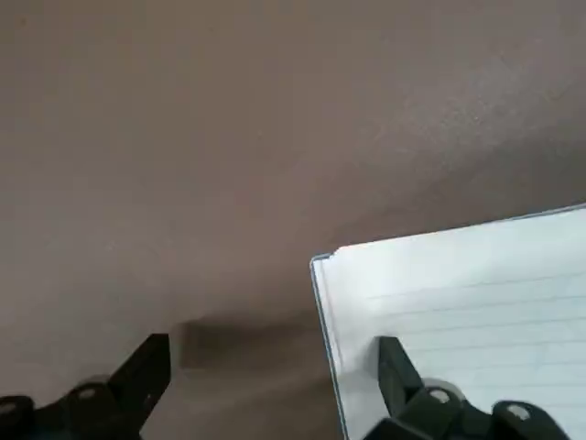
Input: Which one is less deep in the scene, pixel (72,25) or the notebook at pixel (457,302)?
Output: the notebook at pixel (457,302)
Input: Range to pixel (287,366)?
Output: Somewhere near 15.5 cm.
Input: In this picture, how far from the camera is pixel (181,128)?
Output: Maybe 15.8 cm.
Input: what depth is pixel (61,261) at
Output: 16.3 cm, roughly.
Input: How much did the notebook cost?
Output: The photo can't show what the notebook cost.
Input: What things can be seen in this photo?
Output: A lined notebook, black gripper fingers and a brownish surface
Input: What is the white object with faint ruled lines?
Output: An open notebook
